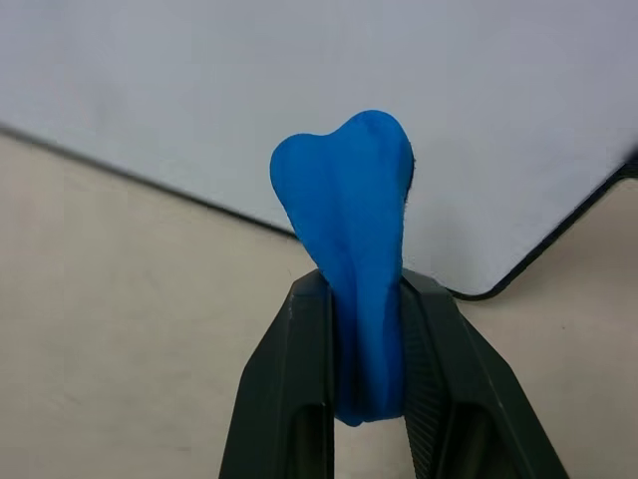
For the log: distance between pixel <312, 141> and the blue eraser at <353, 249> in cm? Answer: 3.1 cm
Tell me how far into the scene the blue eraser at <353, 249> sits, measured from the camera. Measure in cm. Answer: 8.1 cm
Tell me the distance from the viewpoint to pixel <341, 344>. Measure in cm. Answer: 7.7 cm
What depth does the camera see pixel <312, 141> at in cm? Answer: 9.5 cm
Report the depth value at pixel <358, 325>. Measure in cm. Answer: 7.8 cm
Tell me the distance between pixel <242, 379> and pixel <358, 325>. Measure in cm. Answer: 2.5 cm
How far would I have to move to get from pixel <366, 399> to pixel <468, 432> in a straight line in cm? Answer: 2.0 cm
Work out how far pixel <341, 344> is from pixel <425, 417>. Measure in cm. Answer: 2.0 cm
